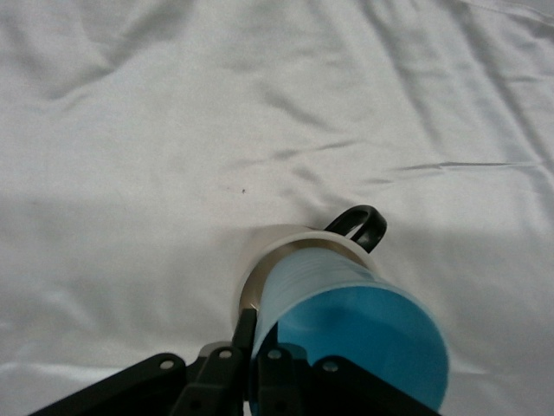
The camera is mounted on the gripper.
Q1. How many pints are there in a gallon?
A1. There are 8 pints in a gallon.

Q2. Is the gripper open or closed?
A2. Closed on the cup's wall

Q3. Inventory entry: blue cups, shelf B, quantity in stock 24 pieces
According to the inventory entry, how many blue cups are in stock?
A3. 24 pieces

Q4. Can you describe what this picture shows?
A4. A black gripper holds a blue cup over a white mug with a black handle, on a wrinkled, pale, shiny cloth.

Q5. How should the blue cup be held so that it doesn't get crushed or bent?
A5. Gently, with light pressure

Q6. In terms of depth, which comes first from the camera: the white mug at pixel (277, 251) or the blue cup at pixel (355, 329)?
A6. blue cup

